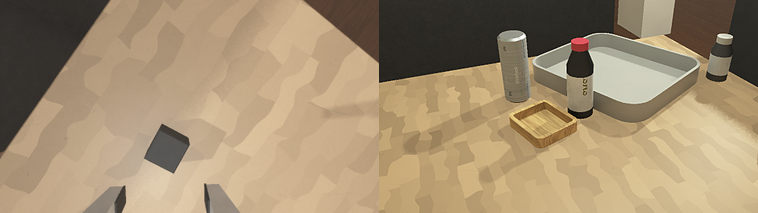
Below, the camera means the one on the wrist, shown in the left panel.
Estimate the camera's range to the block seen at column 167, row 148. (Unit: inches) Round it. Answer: Approximately 9 inches.
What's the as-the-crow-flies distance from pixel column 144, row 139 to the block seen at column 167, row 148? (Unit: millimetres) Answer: Approximately 44 millimetres.
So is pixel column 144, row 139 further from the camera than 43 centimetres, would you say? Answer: No.
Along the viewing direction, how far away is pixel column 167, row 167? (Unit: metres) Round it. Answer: Approximately 0.24 metres.
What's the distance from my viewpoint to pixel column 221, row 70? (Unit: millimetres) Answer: Approximately 270 millimetres.
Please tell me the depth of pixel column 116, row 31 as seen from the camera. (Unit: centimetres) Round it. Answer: Approximately 26 centimetres.
